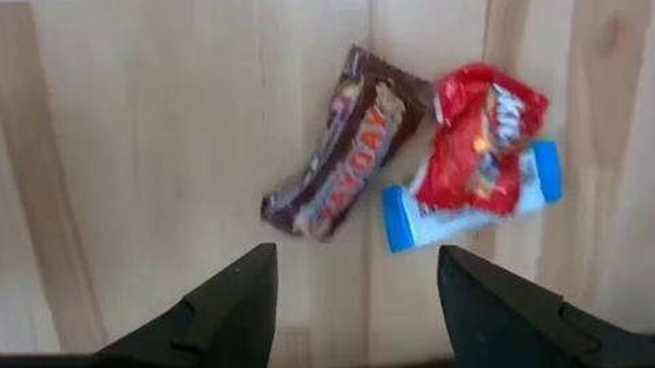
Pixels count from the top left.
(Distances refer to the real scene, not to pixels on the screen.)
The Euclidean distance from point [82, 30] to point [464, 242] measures 211 mm.
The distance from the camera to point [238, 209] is 219 mm.
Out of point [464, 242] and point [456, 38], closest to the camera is point [456, 38].
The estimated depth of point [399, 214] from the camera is 218 mm.
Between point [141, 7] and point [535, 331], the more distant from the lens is point [141, 7].
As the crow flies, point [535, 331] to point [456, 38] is 170 mm.
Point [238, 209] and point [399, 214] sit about 79 mm from each other.
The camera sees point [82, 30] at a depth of 184 mm.
